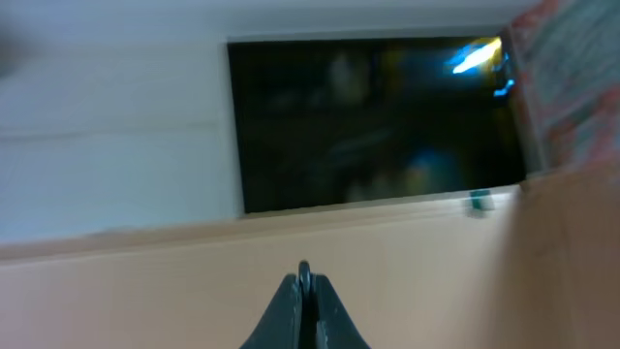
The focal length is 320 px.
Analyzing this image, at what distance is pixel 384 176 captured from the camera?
2355 millimetres

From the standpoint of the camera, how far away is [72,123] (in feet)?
6.717

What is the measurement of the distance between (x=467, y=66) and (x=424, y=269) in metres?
2.569

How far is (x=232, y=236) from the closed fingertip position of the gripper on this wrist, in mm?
481

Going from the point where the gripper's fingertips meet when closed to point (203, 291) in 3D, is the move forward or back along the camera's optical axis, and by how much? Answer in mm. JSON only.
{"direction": "forward", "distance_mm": 420}

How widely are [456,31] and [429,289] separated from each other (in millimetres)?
2471

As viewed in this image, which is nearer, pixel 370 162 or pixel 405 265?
pixel 405 265

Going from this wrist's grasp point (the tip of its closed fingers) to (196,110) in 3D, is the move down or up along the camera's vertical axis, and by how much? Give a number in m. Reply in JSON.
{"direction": "up", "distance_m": 0.481}

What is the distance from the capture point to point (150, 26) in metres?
2.142

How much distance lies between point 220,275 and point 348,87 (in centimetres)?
214.6

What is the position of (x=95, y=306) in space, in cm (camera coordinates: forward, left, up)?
(47.9, 32.6, -20.5)

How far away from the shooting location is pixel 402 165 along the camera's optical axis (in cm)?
239.3

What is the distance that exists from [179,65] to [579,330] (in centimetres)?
243.4

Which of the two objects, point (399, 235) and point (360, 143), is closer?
point (399, 235)

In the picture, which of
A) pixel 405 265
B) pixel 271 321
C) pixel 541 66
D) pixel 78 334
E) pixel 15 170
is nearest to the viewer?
pixel 271 321

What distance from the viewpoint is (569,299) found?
0.596 meters

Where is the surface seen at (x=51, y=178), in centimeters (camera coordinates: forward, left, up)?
(195.5, 160.4, -3.1)

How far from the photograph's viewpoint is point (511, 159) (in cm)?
249.3

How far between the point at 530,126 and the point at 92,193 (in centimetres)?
304.3

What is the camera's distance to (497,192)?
26.18 inches

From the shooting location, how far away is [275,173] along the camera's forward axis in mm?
2231

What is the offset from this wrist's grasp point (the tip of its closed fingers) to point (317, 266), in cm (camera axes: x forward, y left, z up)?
(46.9, -1.9, -13.1)

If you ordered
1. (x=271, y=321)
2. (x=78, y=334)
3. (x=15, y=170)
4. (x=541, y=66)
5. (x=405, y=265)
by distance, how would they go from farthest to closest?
(x=541, y=66), (x=15, y=170), (x=405, y=265), (x=78, y=334), (x=271, y=321)

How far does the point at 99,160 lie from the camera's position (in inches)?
79.37

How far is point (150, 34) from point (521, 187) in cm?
241.8

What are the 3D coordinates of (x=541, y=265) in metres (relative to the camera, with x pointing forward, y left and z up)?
(0.634, -0.477, -0.186)
